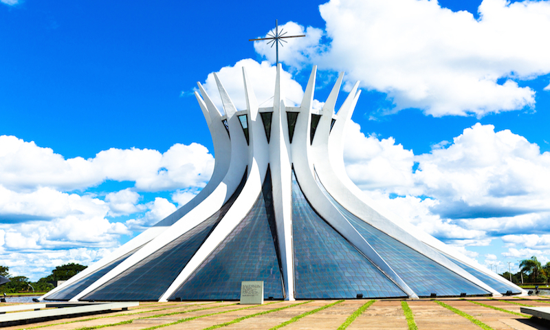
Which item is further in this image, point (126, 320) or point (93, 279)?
point (93, 279)

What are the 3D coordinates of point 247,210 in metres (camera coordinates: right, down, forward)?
(-2.01, 3.34, 30.86)

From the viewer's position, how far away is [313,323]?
11797 millimetres

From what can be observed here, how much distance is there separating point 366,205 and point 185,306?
16985mm

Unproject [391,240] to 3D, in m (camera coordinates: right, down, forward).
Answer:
(8.09, 5.22, 28.89)

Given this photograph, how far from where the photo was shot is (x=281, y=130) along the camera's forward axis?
3225 cm

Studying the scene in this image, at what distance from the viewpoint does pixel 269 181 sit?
32.9 metres

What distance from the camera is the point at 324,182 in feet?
110

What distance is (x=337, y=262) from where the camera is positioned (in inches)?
979

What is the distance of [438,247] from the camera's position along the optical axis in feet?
104

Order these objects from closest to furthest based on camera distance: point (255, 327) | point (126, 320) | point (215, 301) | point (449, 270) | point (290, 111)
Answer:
point (255, 327) → point (126, 320) → point (215, 301) → point (449, 270) → point (290, 111)

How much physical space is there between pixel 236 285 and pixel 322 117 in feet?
53.7

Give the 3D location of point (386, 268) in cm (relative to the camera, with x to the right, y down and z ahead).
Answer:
(651, 606, 2441)

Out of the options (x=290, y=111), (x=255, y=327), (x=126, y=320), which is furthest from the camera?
(x=290, y=111)

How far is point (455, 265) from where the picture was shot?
1061 inches

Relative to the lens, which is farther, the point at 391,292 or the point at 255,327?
the point at 391,292

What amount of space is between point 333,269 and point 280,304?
247 inches

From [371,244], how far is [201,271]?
1092cm

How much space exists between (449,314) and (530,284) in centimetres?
5735

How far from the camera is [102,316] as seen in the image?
15.0 metres

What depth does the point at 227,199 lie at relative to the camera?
33.3 m

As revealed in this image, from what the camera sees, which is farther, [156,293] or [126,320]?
[156,293]

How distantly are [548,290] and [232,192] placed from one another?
34181mm
